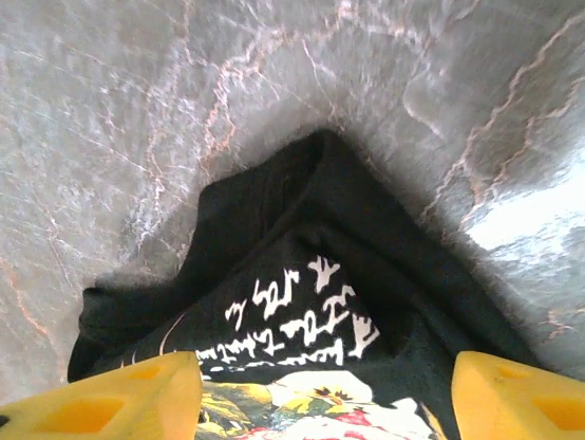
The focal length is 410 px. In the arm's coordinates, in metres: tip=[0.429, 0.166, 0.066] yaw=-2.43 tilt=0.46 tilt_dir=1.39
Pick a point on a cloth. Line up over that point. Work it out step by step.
Cloth: at (321, 282)
Where the gripper would land: (333, 354)
Offset right in the image ≈ -0.006 m
Offset up in the image ≈ 0.013 m
Image right, in the arm's axes = (cos(yaw), sin(yaw)) = (cos(-2.43), sin(-2.43)) = (-0.757, -0.653)
Image up, in the arm's axes = (-sin(yaw), cos(yaw)) = (0.653, -0.757)
Move = offset right · image right + offset up · image up = -0.006 · (-0.757, -0.653) + 0.013 · (0.653, -0.757) = (0.013, -0.006) m
New position = tip + move = (0.429, 0.166) + (0.013, -0.006) = (0.442, 0.160) m
Distance to move = √(0.013² + (-0.006)²) = 0.014 m
Lined up before the move (within 0.02 m)? 0.014 < 0.02, so yes
